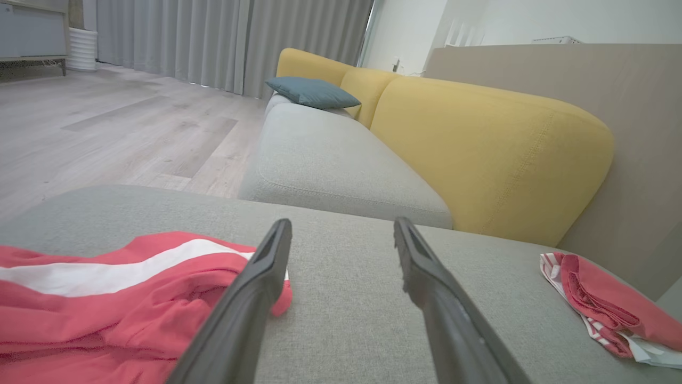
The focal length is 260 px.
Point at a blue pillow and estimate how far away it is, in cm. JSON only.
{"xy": [311, 92], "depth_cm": 157.5}
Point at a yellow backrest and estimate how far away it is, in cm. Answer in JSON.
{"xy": [508, 150], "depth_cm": 63.4}
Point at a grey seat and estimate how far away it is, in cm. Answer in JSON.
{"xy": [347, 337], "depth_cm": 22.7}
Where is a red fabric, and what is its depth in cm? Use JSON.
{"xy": [110, 337], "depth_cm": 15.7}
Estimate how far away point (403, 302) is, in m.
0.281
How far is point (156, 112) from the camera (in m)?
1.825
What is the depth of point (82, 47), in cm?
223.1
